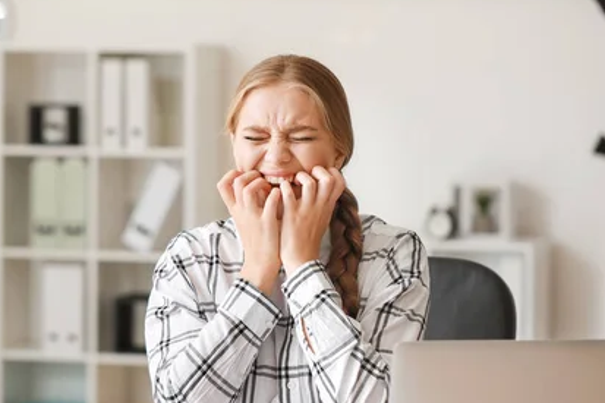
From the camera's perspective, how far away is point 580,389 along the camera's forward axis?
1.41 m

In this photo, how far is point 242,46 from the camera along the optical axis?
473 cm

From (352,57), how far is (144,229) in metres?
1.01

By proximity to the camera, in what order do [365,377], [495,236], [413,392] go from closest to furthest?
[413,392] < [365,377] < [495,236]

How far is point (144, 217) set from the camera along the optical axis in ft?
14.9

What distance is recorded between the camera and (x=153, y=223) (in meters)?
4.54

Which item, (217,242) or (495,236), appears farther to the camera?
(495,236)

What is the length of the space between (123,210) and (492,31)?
1537 millimetres

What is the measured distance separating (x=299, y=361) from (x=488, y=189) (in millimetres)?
2698

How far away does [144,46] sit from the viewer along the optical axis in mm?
4734

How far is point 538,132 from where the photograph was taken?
4.65 metres

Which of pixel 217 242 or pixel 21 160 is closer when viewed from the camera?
pixel 217 242

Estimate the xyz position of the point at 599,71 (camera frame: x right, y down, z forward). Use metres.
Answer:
(1.09, -0.48, 4.63)

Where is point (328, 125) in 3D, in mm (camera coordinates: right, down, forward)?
(42, -123, 2022)

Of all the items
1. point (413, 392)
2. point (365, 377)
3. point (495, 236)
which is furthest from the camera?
point (495, 236)

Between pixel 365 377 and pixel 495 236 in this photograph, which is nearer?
pixel 365 377

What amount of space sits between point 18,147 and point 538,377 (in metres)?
3.39

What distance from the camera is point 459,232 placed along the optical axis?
4.53 m

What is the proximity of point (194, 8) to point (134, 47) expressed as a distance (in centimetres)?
30

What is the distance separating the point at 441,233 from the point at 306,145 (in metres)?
2.49

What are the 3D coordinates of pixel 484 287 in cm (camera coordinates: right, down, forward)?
(32, 15, 219)

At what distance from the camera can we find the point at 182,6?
4761 millimetres

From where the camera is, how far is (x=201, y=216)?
455 cm
